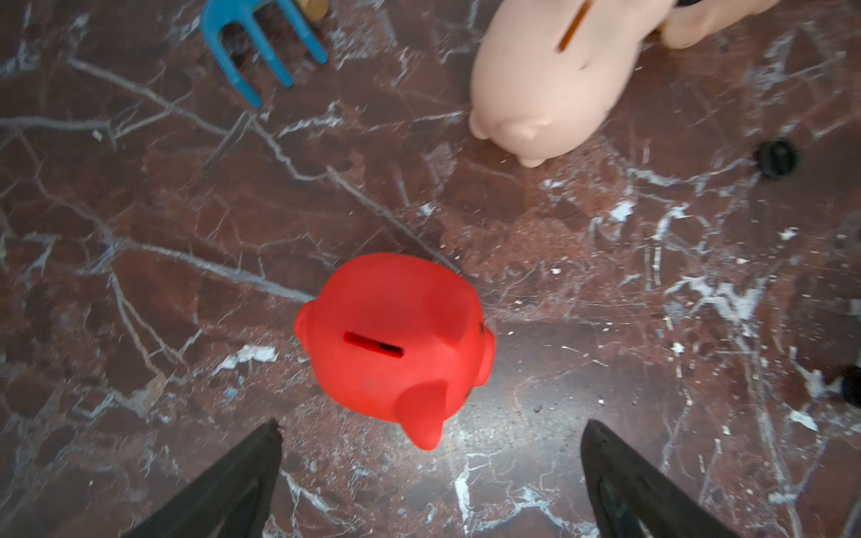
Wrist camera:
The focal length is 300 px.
Prompt: In a photo editor, should I drag the red piggy bank at <399, 342> left or right to bring it horizontally closer to the peach piggy bank at <560, 49>?
Response: right

Prompt: For an observer opposite the camera and looking at it, does the peach piggy bank at <560, 49> appear to the left of the red piggy bank at <399, 342>?
Response: yes

